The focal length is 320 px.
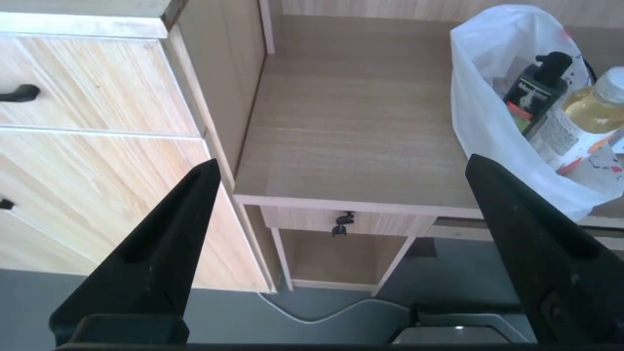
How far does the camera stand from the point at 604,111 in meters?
0.363

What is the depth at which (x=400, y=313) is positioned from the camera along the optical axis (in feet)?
3.378

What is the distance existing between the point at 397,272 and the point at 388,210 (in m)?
0.724

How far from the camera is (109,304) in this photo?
71 mm

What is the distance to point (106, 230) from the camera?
2.127ft

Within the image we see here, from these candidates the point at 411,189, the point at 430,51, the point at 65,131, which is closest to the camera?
the point at 65,131

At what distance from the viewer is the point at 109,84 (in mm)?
312

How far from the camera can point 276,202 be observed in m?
0.461

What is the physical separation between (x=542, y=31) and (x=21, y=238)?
44.35 inches

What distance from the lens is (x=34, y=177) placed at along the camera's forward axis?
19.09 inches

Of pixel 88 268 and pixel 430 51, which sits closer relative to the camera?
pixel 430 51

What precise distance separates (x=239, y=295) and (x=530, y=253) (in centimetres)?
107.0

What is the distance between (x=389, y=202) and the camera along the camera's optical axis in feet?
1.471

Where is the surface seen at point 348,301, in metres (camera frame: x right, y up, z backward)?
(0.125, -0.392, -1.050)

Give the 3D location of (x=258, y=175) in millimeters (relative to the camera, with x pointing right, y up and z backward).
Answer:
(-75, 8, -471)

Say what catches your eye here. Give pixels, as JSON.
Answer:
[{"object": "bag", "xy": [507, 107]}]

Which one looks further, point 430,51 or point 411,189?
point 430,51

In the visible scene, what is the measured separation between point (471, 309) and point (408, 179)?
799 mm
